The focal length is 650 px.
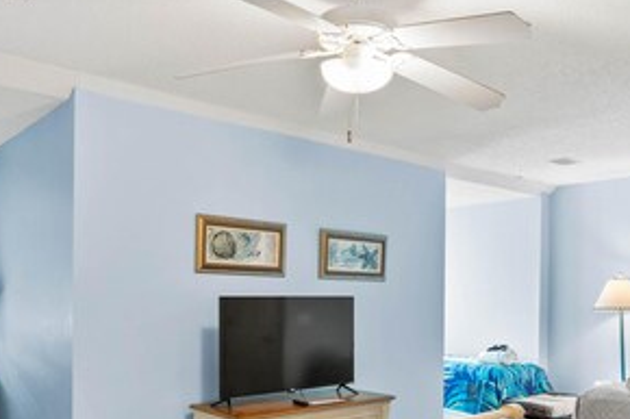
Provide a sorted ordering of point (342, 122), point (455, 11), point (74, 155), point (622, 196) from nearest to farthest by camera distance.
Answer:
point (455, 11) < point (74, 155) < point (342, 122) < point (622, 196)

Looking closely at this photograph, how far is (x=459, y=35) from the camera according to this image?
7.18 feet

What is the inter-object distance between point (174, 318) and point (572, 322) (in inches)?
172

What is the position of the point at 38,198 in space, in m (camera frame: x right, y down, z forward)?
(-1.60, -0.04, 3.93)

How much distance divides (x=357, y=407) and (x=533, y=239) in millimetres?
3709

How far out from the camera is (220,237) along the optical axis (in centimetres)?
394

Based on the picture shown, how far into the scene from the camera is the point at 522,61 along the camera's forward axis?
3252mm

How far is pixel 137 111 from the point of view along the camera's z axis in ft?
12.3

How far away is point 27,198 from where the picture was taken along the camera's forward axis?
4090 millimetres

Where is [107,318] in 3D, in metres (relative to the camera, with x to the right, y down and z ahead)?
(-1.10, 0.59, 3.50)

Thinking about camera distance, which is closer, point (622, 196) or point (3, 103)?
point (3, 103)

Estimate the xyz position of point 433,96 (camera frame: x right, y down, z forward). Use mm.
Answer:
(691, -634, 3855)

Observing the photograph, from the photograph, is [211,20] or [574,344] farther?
[574,344]

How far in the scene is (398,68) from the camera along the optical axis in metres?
2.48

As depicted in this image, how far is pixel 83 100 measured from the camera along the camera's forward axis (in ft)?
11.7

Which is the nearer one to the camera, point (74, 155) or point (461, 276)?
point (74, 155)

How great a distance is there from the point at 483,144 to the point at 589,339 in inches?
103

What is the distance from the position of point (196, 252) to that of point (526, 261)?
4.16 meters

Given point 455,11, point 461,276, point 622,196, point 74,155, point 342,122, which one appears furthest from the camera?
point 461,276

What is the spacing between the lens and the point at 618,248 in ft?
20.2

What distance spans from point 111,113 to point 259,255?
1.17 meters

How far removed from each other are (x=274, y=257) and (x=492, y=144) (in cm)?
194

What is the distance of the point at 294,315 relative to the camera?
151 inches
